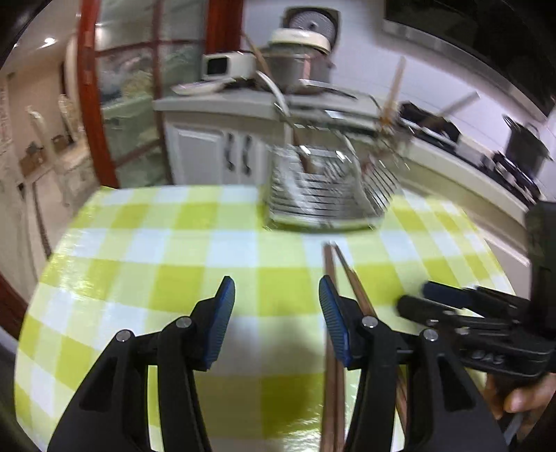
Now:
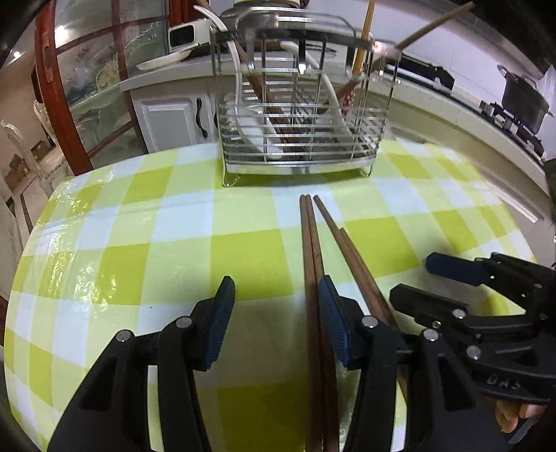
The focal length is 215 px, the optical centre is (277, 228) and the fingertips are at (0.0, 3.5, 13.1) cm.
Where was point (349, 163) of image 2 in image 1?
[362, 220]
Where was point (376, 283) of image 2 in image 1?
[376, 312]
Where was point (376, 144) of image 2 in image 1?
[385, 206]
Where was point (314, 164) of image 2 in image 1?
[336, 219]
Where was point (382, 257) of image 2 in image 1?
[381, 294]
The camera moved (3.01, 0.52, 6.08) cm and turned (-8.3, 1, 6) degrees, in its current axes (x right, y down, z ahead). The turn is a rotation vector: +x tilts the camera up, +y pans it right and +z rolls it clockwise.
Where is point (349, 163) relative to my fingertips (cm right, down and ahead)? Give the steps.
Match in image 1: (362, 220)
Lens distortion: too large to triangulate
Depth by eye ≈ 19.1 cm
Right of the camera ≈ 6.9 cm
Down from the camera ≈ -6.2 cm
From the fingertips = (right, down, depth) - fingertips = (6.9, -6.2, 19.1) - (0.0, 3.5, 13.1) = (6.9, -9.7, 6.0) cm
Is that point where the fingertips would close? no
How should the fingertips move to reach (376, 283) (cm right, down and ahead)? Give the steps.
Match in image 1: (376, 312)
Lens distortion: too large to triangulate
Depth by eye ≈ 14.4 cm
Right of the camera ≈ 7.4 cm
Down from the camera ≈ 4.0 cm
From the fingertips = (right, down, depth) - fingertips = (7.4, 4.0, 14.4) - (0.0, 3.5, 13.1) = (7.4, 0.5, 1.3) cm
Is that point where the fingertips would close? no
